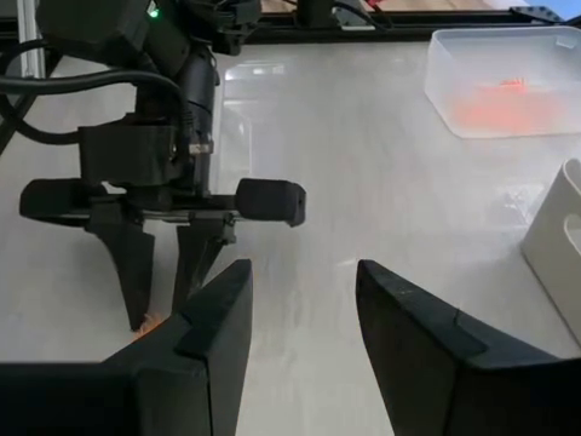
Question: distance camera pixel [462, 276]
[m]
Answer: 0.314 m

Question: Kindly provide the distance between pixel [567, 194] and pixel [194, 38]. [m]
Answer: 0.274 m

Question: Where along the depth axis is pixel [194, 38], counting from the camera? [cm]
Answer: 26.2 cm

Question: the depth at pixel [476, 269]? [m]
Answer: 0.319 m

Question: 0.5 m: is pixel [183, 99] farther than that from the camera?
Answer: No

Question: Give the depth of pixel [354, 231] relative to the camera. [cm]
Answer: 33.9 cm

